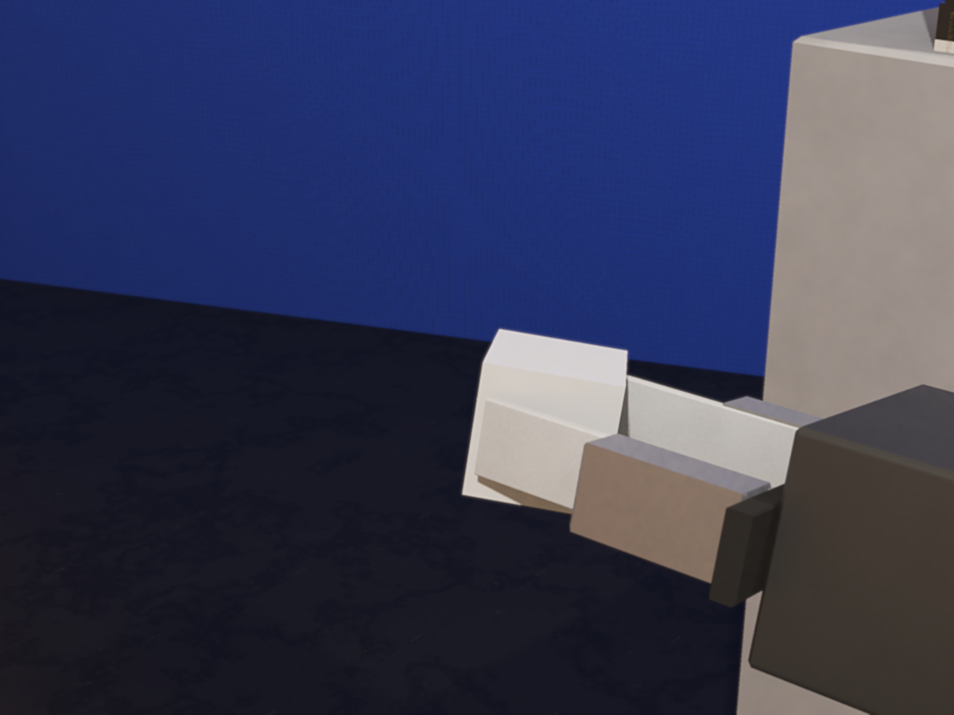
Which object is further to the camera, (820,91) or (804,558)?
(820,91)

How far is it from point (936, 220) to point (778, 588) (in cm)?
73.5

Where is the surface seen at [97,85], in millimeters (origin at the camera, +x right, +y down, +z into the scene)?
(-828, -594, 3282)

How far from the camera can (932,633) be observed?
29.3cm

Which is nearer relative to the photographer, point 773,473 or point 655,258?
point 773,473

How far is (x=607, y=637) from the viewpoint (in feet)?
6.98

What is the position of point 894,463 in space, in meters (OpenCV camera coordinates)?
(0.082, 0.021, 0.294)

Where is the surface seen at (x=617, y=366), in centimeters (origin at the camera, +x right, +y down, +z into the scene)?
(3.5, 0.2, 38.0)

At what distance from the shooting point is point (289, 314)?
333.1 cm

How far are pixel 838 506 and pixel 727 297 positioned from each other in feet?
8.94

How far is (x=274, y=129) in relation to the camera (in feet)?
10.43

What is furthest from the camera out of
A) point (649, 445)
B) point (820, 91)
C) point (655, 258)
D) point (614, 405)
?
point (655, 258)

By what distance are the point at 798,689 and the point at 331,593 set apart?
45.50 inches

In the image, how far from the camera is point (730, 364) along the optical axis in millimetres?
3037

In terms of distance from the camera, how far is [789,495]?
0.31 m

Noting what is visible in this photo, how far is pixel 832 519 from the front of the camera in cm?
30.2

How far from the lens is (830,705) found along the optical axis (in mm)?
1166

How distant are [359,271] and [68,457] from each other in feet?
2.72

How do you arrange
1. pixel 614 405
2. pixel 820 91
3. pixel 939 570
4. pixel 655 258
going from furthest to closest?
1. pixel 655 258
2. pixel 820 91
3. pixel 614 405
4. pixel 939 570

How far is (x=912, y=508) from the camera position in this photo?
29.3cm

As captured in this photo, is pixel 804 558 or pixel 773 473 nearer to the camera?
pixel 804 558

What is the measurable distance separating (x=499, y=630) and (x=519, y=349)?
180.5cm

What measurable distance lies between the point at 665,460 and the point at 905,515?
5.4cm
